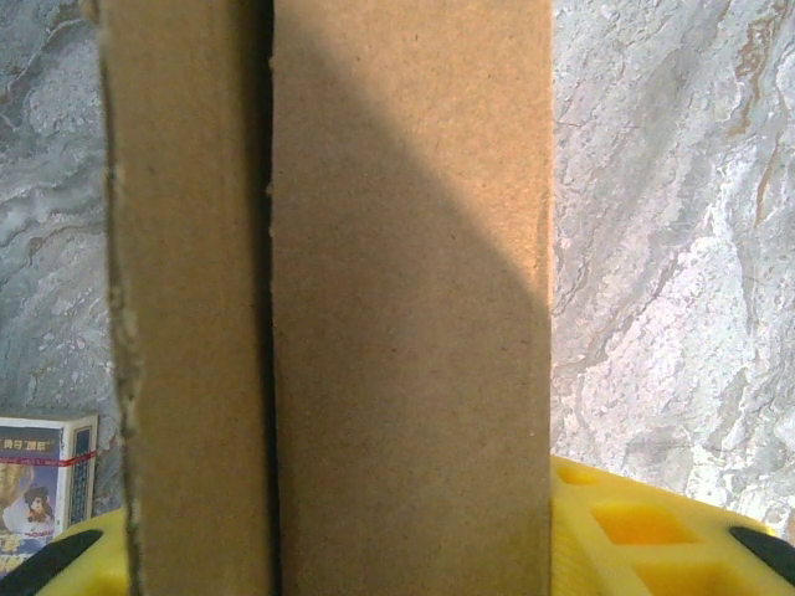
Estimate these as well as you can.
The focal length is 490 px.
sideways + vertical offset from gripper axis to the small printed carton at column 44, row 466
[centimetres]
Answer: left by 16.0 centimetres, down by 8.6 centimetres
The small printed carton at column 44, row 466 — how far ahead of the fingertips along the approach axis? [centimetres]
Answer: roughly 8.8 centimetres
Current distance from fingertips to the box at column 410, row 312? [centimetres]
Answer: roughly 4.2 centimetres
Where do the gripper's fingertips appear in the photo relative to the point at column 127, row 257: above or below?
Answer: below
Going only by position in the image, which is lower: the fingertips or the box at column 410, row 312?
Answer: the fingertips
